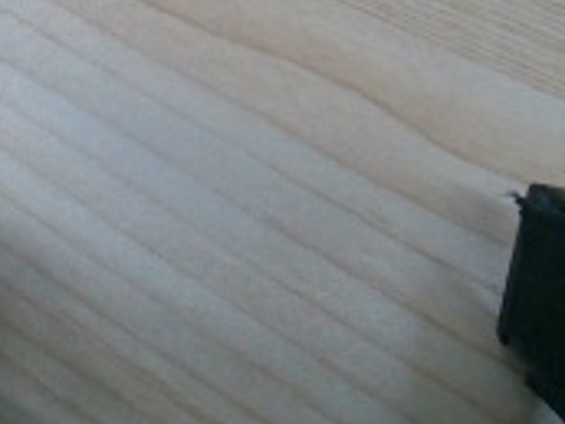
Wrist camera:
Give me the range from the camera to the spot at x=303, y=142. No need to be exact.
I'd estimate 0.12 m.
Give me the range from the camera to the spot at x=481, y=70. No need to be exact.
I'd estimate 0.13 m.
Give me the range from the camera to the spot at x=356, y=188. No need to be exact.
I'd estimate 0.12 m.
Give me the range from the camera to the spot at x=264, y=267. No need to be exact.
I'd estimate 0.11 m.
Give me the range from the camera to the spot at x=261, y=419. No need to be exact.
I'd estimate 0.10 m.
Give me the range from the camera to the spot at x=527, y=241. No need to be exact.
I'd estimate 0.09 m.
